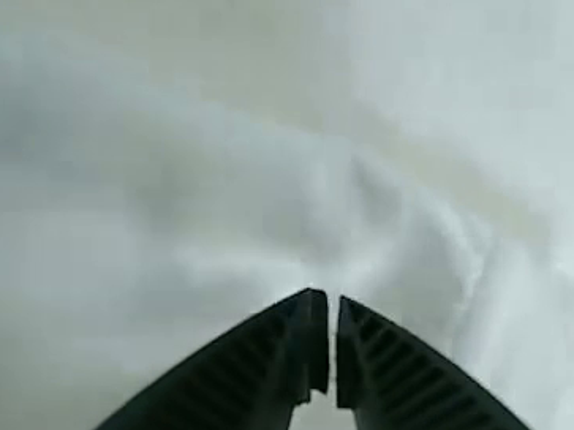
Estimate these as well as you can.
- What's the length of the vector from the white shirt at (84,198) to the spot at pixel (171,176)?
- 1.8 centimetres.
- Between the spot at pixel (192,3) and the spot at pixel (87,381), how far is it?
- 8.2 centimetres.
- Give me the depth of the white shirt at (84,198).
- 14.8 centimetres.
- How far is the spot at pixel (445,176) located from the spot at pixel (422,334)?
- 3.5 centimetres.
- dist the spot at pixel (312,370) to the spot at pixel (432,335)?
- 3.7 centimetres.
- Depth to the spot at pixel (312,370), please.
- 12.7 centimetres.
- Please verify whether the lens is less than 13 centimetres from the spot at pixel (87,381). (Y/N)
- N.
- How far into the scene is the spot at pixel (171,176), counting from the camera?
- 14.7 centimetres.
